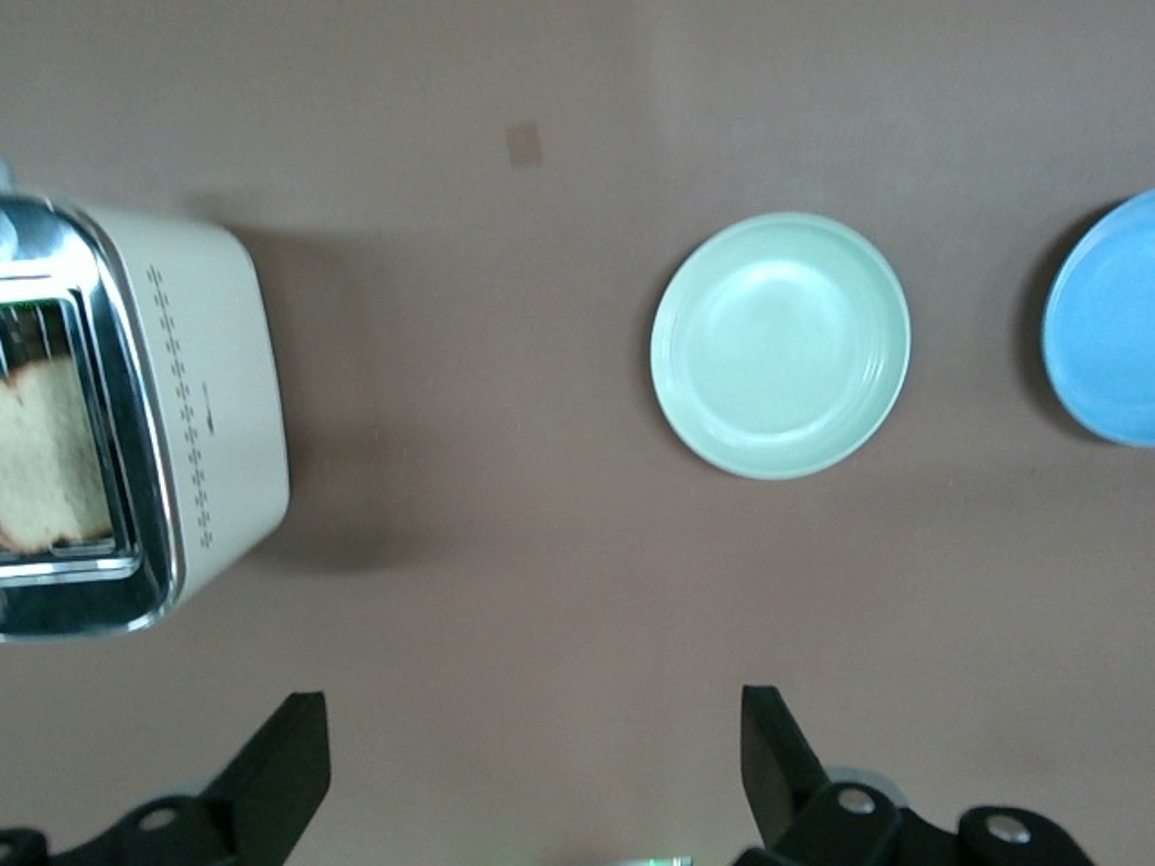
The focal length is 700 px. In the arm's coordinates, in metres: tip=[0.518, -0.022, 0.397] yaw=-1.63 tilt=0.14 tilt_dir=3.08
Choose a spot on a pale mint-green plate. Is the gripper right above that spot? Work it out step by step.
Pale mint-green plate: at (780, 347)
Going straight down, the gripper lands at: (570, 400)
Error right in the image ≈ 0.167 m
Error up in the image ≈ 0.040 m
Image right, in the arm's axes = (cos(yaw), sin(yaw)) = (cos(-1.63), sin(-1.63)) = (-0.059, -0.998)
Image up, in the arm's axes = (-sin(yaw), cos(yaw)) = (0.998, -0.059)
Move = error right × image right + error up × image up = 0.167 × (-0.059, -0.998) + 0.040 × (0.998, -0.059) = (0.030, -0.169) m
Goal = tip + move = (0.518, -0.022) + (0.030, -0.169) = (0.548, -0.191) m
Distance to move = √(0.030² + (-0.169)²) = 0.172 m
Lined up (within 0.02 m)? 0.172 ≥ 0.02, so no
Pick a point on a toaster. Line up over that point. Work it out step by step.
Toaster: at (138, 307)
Going straight down, the gripper lands at: (570, 400)
Error right in the image ≈ -0.230 m
Error up in the image ≈ 0.086 m
Image right, in the arm's axes = (cos(yaw), sin(yaw)) = (cos(-1.63), sin(-1.63)) = (-0.059, -0.998)
Image up, in the arm's axes = (-sin(yaw), cos(yaw)) = (0.998, -0.059)
Move = error right × image right + error up × image up = -0.230 × (-0.059, -0.998) + 0.086 × (0.998, -0.059) = (0.099, 0.224) m
Goal = tip + move = (0.518, -0.022) + (0.099, 0.224) = (0.617, 0.202) m
Distance to move = √(0.099² + 0.224²) = 0.245 m
Already lined up (within 0.02 m)? 0.245 ≥ 0.02, so no
